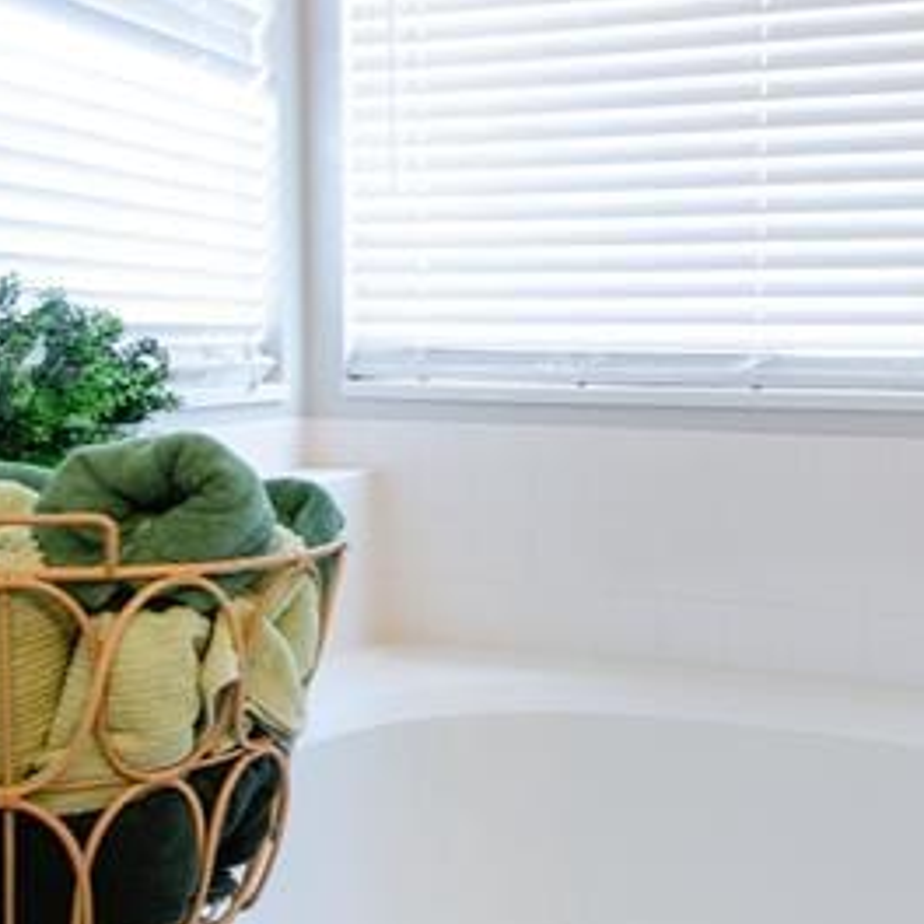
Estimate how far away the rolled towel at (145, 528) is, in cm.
97.1
